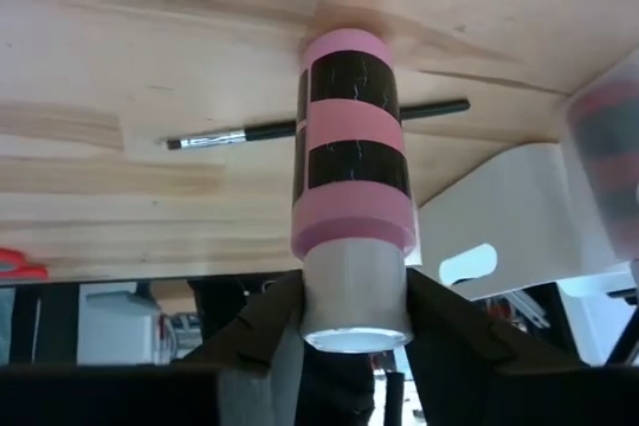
the pink paint bottle broader than 0.01 metres
Return a boolean.
True

What's the range from the camera to the pink paint bottle? A rough figure will do.
0.09 metres

